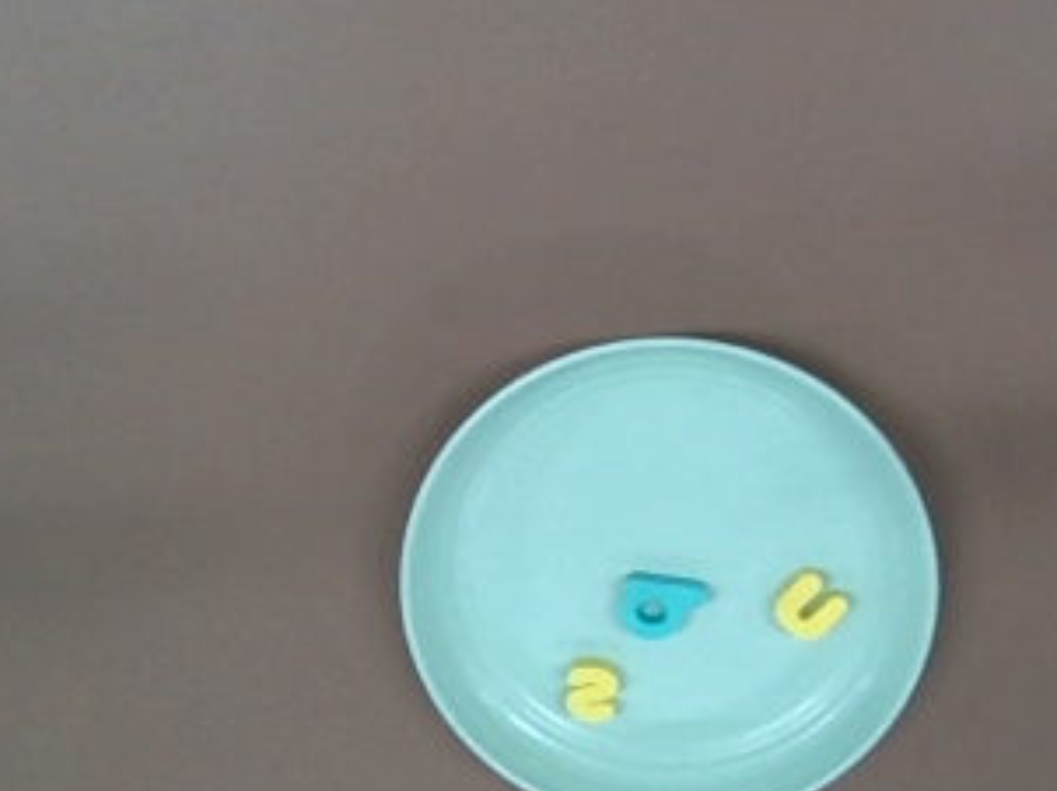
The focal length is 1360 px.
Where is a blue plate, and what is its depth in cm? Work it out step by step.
Location: (670, 561)
Opposite edges: (400, 584), (936, 584)
Span in the image = 936 − 400 = 536 px
Real span ≈ 19.8 cm
Distance = focal length × real span / span in the image = 1360 × 19.8 / 536 = 50.2 cm
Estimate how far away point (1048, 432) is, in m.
0.51
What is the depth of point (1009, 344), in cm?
49.7
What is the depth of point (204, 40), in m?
0.47
